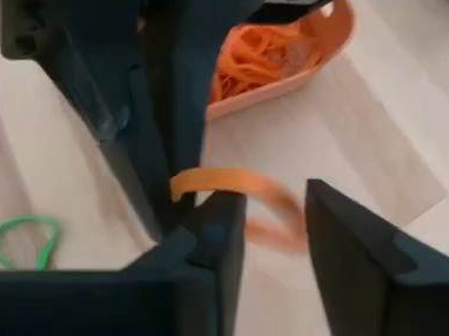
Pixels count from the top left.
how far left-right is the orange basket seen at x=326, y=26 relative to the hand
Measure in cm. Use signs: + is right.
+4.5
To aim straight at the orange basket, how far up or down in the end effector's frame should the gripper travel (cm)? Use signs: + is down.
-2.9
After a 40 centimeters push forward along its pointing axis, is the end effector still shy of the orange basket?
no
